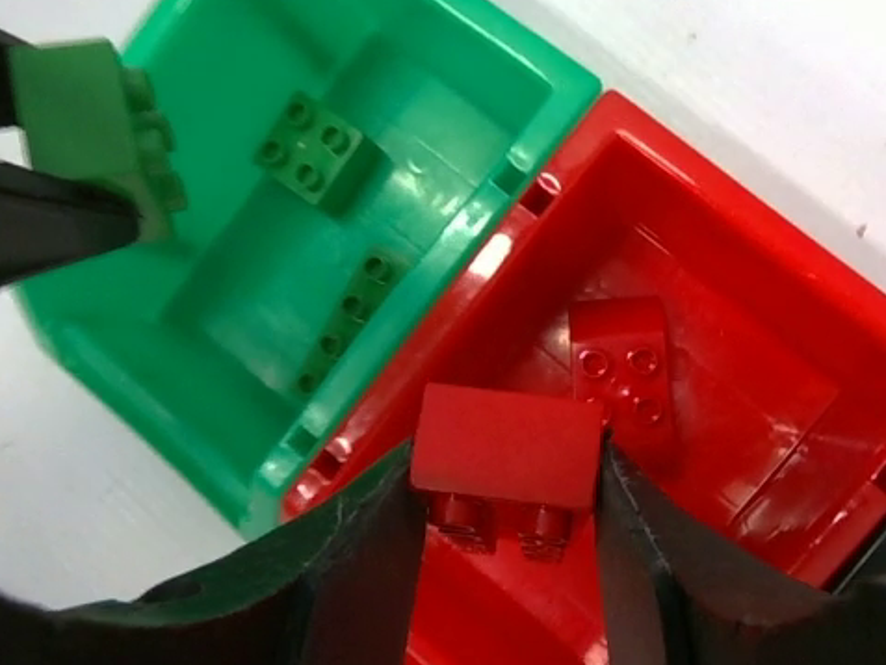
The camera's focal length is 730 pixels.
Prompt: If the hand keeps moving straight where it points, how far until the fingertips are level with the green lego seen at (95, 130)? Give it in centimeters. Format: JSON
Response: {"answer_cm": 4.7}

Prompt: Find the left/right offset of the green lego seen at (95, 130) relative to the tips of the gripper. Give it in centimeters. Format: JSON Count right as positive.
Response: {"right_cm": -8.3}

